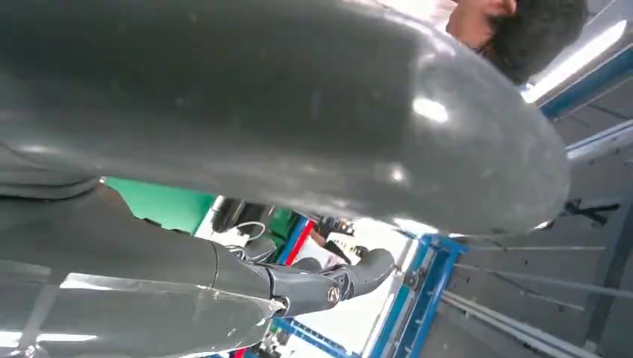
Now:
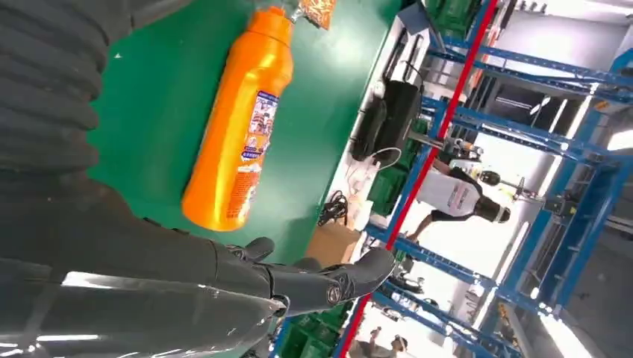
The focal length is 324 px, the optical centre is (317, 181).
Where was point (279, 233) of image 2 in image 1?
hidden
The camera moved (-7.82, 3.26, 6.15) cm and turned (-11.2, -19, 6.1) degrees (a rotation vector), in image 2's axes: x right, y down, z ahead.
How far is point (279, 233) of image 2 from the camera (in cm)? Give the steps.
Same point in image 1: hidden, so can't triangulate
Depth ~ 67.0 cm
